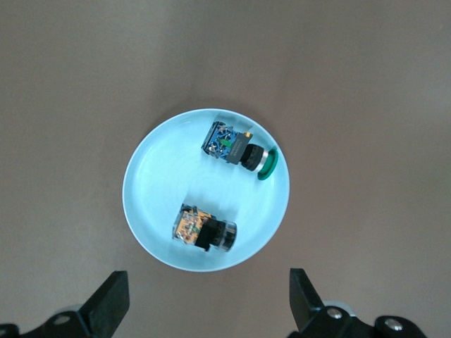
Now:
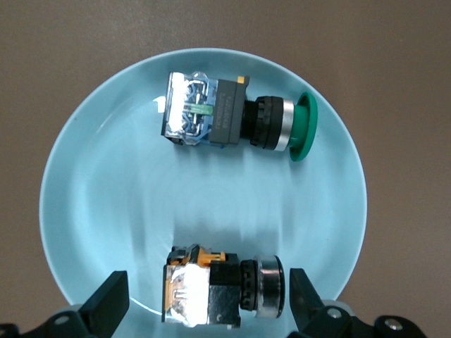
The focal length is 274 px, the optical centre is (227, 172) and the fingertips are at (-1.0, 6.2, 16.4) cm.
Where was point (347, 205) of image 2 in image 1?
[275, 208]
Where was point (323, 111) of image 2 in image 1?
[280, 160]
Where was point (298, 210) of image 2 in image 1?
[252, 204]
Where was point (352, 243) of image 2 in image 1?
[271, 228]
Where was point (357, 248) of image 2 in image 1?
[272, 232]
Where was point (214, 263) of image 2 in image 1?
[205, 217]
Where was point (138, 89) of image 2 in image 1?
[195, 118]
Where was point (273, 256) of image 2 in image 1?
[233, 223]
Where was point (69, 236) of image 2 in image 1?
[132, 181]
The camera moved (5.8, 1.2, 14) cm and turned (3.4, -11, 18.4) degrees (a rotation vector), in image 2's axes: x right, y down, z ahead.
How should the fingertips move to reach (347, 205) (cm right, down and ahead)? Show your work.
Same point in image 1: (275, 208)
Lens distortion: small
With the camera's turn undone = (275, 208) rotated by (-3.4, 11, -18.4) degrees = (344, 200)
Disparity in y = 200 - 205 = -5 px, too small to triangulate
Depth by eye ~ 16.9 cm
Right of the camera = (x - centre x) * depth / focal length = (347 - 227) * 16.9 / 274 = 7.4 cm
Down from the camera = (y - centre y) * depth / focal length = (205 - 172) * 16.9 / 274 = 2.0 cm
From the fingertips = (right, down, depth) - fingertips = (7.4, 2.0, 16.9) - (-1.0, 6.2, 16.4) = (8.4, -4.2, 0.5) cm
If I closed now, would that point be between the fingertips? no
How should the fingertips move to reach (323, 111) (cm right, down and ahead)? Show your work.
Same point in image 1: (280, 160)
Lens distortion: small
With the camera's turn undone = (280, 160) rotated by (-3.4, 11, -18.4) degrees = (332, 150)
Disparity in y = 150 - 111 = 39 px
Pixels from centre = 150 - 172 = -22 px
Depth = (focal length * move down - pixels from centre * move ahead) / disparity = (274 * 1.2 - (-22) * 14) / 39 = (328.8 - (-308)) / 39 = 636.8 / 39 = 16.3 cm
Right of the camera = (x - centre x) * depth / focal length = (323 - 227) * 16.3 / 274 = 5.7 cm
Down from the camera = (y - centre y) * depth / focal length = (111 - 172) * 16.3 / 274 = -3.6 cm
From the fingertips = (right, down, depth) - fingertips = (5.7, -3.6, 16.3) - (-1.0, 6.2, 16.4) = (6.7, -9.8, -0.1) cm
If I closed now, would that point be between the fingertips? no
